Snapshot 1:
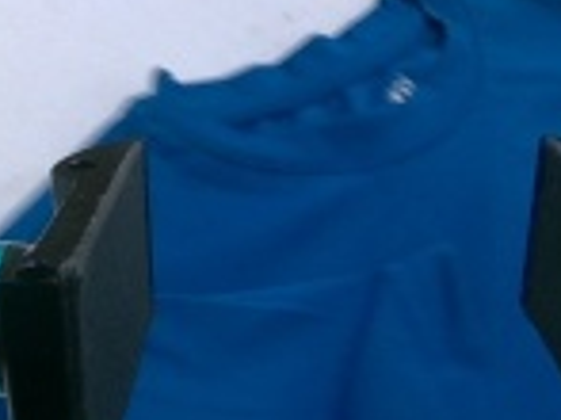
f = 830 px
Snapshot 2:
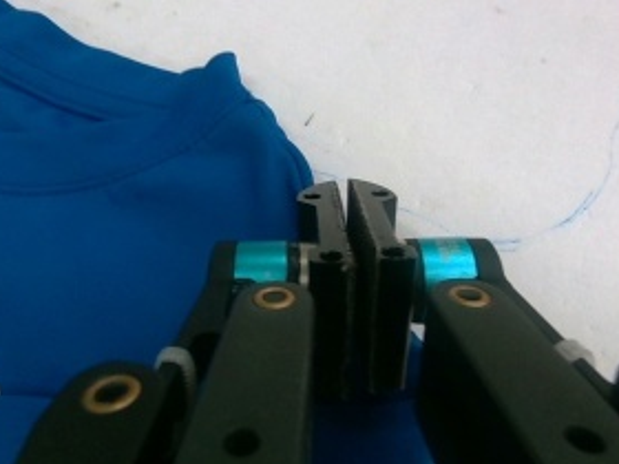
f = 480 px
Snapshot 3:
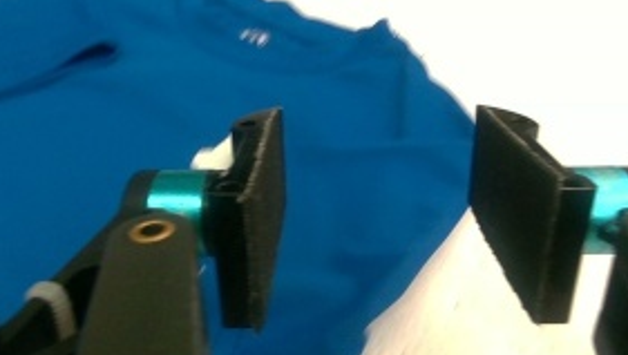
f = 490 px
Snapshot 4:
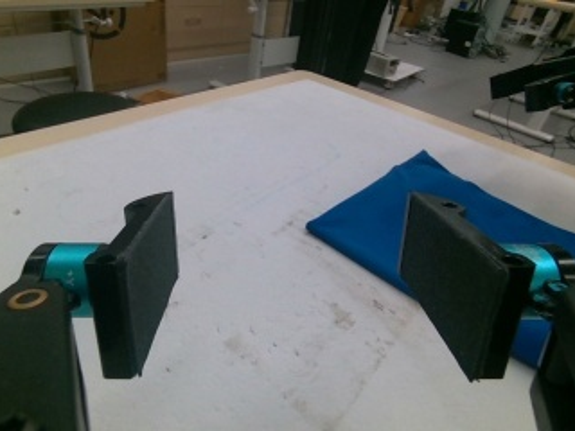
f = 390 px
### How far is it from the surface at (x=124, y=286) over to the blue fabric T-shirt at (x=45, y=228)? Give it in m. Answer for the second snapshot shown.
0.026

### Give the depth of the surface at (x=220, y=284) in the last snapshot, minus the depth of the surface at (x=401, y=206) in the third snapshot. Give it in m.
0.071

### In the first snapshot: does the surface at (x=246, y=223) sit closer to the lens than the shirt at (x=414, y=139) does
Yep.

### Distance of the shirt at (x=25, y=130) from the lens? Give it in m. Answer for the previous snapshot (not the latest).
0.231

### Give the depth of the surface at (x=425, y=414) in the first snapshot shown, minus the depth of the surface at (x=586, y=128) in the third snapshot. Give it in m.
-0.039

